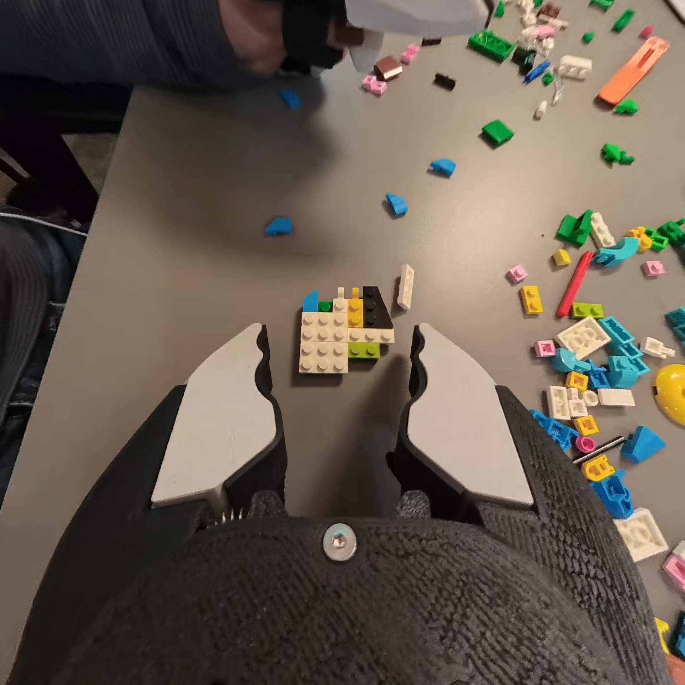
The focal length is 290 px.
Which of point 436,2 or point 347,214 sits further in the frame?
point 347,214

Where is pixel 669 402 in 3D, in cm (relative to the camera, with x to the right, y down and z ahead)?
(16.4, 3.0, 14.4)

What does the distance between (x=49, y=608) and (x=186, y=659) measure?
0.026 m

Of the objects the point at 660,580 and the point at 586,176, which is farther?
the point at 586,176

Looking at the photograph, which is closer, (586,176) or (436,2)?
(436,2)

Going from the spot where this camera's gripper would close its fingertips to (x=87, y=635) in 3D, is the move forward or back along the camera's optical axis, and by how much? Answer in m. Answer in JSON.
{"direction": "back", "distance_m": 0.104}

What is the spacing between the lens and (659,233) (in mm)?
179

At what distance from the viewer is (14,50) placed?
0.187 meters

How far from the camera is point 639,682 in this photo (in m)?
0.039

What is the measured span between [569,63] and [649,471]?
280 millimetres

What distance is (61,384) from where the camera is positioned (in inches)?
5.64

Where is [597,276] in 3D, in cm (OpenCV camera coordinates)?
(15.0, -3.9, 16.9)

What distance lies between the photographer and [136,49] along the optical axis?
0.179m

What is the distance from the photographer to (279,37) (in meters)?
0.166

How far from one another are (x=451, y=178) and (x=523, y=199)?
48mm

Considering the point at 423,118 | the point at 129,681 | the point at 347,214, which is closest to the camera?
the point at 129,681

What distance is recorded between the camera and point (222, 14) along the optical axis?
0.518 ft

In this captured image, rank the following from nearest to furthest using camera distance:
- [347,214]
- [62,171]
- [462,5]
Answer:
1. [462,5]
2. [347,214]
3. [62,171]

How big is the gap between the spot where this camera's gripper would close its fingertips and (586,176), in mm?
196

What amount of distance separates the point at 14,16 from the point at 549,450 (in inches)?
13.42

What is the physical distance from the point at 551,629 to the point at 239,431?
0.067m

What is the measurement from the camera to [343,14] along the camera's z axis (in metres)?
0.121

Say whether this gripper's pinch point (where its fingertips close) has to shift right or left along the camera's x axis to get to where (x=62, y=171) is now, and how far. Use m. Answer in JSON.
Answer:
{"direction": "left", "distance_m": 0.304}

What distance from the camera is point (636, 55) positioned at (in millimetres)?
215

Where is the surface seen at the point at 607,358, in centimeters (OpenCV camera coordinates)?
(14.2, 0.9, 15.4)

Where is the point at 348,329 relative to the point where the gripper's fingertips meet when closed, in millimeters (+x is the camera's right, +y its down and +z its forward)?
(3, 3, 6)

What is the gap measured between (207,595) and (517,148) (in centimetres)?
26.9
